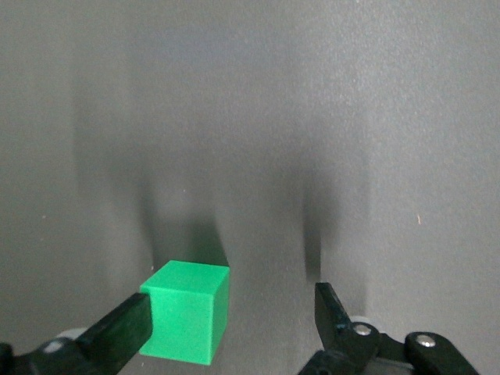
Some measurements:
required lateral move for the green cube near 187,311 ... left
